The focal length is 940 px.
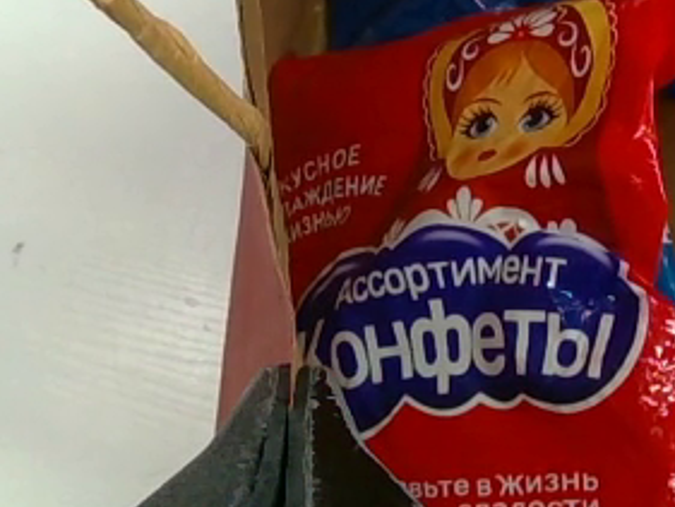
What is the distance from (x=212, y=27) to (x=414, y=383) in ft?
0.777

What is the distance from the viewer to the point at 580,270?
0.227 metres

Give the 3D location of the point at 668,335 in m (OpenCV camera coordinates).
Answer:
(0.079, 0.019, 0.222)

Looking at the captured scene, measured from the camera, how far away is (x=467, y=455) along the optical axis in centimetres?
23.6

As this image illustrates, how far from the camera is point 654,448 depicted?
8.54 inches

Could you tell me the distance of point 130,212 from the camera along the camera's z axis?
1.313ft

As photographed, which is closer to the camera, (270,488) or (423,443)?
(270,488)

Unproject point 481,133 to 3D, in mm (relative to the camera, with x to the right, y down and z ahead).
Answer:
(39, -33, 253)

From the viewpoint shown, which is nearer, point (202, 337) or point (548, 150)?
point (548, 150)

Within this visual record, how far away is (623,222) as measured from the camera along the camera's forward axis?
0.227 m

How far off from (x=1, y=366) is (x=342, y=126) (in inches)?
7.41

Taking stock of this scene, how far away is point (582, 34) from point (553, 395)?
0.304 feet

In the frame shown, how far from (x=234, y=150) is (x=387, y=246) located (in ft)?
0.553

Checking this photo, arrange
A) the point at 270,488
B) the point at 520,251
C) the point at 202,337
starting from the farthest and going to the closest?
1. the point at 202,337
2. the point at 520,251
3. the point at 270,488

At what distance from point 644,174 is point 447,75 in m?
0.066

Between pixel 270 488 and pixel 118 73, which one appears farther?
pixel 118 73

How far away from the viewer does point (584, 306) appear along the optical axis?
22.5 cm

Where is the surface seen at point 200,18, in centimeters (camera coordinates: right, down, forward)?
(-6.2, -10.7, 42.3)

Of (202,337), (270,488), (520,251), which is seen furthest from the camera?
(202,337)

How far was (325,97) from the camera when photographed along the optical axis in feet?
0.959

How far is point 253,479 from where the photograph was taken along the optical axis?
9.7 centimetres

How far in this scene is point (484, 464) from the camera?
0.233m

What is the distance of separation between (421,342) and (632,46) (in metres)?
0.093
